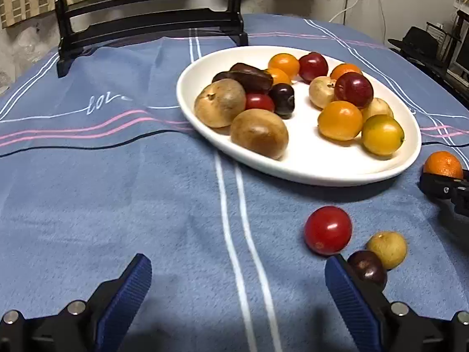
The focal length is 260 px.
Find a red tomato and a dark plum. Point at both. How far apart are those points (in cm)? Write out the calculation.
Red tomato: at (328, 230), depth ≈ 14.1 cm
Dark plum: at (368, 268), depth ≈ 12.3 cm
Gap in the image plane ≈ 2.8 cm
Depth gap = 14.1 − 12.3 = 1.8 cm
Distance = √(gap in the image plane² + depth gap²) = √(2.8² + 1.8²) = 3.3 cm
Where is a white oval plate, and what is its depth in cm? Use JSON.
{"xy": [399, 169], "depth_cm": 16.4}
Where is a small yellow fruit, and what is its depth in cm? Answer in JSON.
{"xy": [386, 250], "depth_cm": 13.7}
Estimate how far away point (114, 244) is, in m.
0.148
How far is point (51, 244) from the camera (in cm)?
14.1
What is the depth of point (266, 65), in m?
0.310
